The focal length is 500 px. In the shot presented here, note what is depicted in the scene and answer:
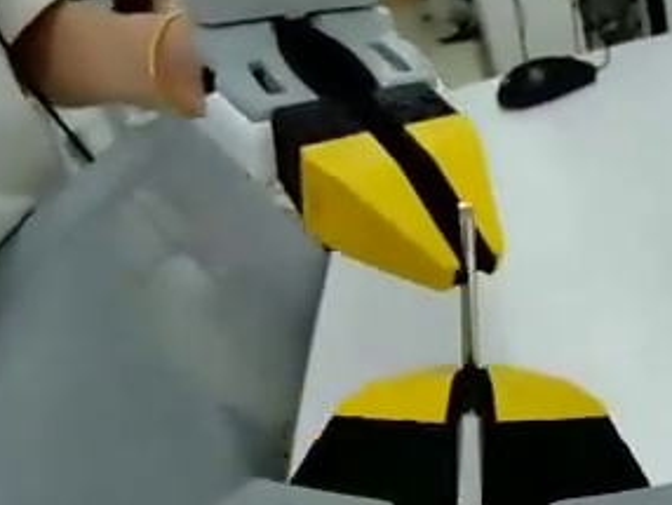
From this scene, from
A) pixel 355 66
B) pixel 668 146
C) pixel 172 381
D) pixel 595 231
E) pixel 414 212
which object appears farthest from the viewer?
pixel 668 146

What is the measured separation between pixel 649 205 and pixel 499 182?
0.124m

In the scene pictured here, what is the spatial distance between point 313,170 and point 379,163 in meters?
0.016

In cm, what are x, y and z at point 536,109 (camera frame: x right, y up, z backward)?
(19.6, 13.9, -44.5)

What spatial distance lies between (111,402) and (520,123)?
407mm

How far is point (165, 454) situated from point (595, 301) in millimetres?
241

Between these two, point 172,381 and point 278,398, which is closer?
point 172,381

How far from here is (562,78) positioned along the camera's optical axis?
1.431ft

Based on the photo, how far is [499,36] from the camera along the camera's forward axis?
1924mm

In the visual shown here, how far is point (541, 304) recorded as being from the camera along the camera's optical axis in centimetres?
25.9

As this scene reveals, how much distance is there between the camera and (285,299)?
34.1cm

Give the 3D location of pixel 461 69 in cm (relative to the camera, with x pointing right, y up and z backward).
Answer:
(79.1, 117.4, -296.8)

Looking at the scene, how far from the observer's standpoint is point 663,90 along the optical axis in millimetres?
373

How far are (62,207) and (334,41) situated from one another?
0.625 feet

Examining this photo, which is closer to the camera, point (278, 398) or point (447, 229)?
point (447, 229)

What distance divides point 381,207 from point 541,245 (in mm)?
216

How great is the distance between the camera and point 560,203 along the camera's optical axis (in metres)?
0.320

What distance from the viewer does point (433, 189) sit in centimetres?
12.6

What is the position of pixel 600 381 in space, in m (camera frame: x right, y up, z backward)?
(0.118, -0.066, -0.206)

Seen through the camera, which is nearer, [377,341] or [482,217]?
[482,217]

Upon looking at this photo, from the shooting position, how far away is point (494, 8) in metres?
1.845

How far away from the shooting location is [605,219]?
0.938 ft

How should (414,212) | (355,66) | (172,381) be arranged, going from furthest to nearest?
(172,381) > (355,66) > (414,212)
